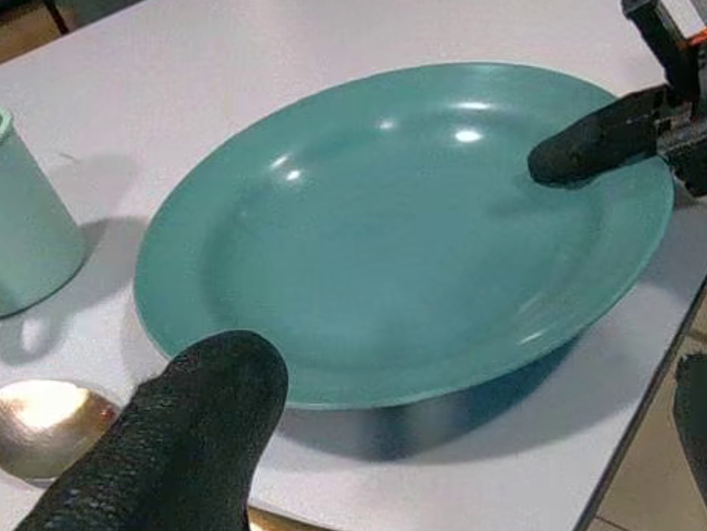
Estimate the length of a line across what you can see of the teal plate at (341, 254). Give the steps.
Real size: about 21.6 cm
Edges: (138, 312), (660, 163)
Size in pixels = sqrt((660 - 138)^2 + (312 - 163)^2) = 543 px
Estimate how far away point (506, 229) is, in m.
0.281
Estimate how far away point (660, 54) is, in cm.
23.3
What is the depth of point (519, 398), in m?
0.224
